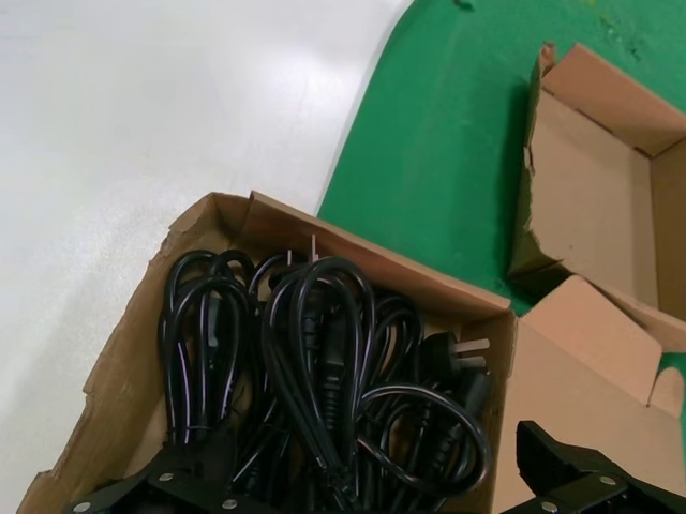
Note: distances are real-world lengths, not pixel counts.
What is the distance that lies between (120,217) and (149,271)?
0.225 feet

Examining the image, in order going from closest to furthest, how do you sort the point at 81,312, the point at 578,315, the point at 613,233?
the point at 81,312
the point at 578,315
the point at 613,233

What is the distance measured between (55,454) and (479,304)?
0.834 feet

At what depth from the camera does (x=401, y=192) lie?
1.120 ft

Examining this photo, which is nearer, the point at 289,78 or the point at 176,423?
the point at 176,423

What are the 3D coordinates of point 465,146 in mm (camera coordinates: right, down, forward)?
(111, -104, 385)

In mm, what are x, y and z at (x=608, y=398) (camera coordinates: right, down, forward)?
(199, 106, 315)

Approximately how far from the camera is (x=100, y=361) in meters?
0.192

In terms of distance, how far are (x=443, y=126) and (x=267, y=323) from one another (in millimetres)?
280

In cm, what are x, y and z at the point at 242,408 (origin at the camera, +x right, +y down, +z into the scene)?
(-5.9, 8.5, 23.9)

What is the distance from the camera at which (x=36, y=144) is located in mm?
257

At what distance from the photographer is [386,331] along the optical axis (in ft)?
0.905

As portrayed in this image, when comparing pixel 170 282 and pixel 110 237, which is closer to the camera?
pixel 170 282

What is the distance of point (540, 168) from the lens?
1.347 ft

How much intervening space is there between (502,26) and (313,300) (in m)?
0.435

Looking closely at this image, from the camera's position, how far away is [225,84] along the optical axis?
0.319m

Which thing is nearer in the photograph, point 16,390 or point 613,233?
point 16,390

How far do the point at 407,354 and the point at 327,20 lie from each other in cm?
30.3

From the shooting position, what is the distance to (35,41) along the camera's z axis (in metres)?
0.278

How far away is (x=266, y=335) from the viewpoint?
0.178m

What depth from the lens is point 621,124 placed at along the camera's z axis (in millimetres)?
460

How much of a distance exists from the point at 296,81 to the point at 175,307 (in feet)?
0.718

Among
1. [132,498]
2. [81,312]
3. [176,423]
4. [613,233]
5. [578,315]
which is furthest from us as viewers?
[613,233]
